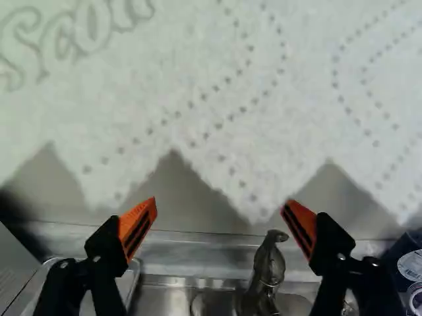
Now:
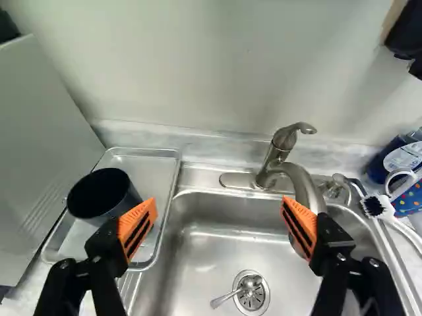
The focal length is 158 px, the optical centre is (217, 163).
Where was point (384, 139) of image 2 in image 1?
[390, 233]
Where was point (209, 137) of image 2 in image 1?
[177, 243]
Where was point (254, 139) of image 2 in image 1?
[235, 244]
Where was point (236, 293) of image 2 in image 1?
out of view
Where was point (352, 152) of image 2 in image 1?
[358, 252]
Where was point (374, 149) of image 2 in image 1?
[382, 246]
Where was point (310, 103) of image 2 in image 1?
hidden
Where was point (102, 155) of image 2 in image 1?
[34, 272]
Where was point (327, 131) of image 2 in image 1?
hidden
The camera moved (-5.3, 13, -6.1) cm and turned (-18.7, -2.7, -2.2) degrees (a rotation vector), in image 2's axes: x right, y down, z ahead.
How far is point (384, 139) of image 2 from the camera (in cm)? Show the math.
Match in image 1: (390, 233)
Lens distortion: too large to triangulate
Depth by eye ≈ 44.2 cm
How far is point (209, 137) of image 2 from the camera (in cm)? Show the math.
Match in image 1: (177, 243)
Lens distortion: small
Without the rotation = (177, 243) rotated by (18.7, 2.7, 2.2) degrees = (187, 184)
Parallax in y = 184 - 137 = 47 px
Pixels from centre = 184 - 163 = 21 px
Depth = (focal length * move down - pixels from centre * move ahead) / parallax = (158 * 13 - 21 * (-6.1)) / 47 = (2054 - (-128.1)) / 47 = 2182.1 / 47 = 46.4 cm
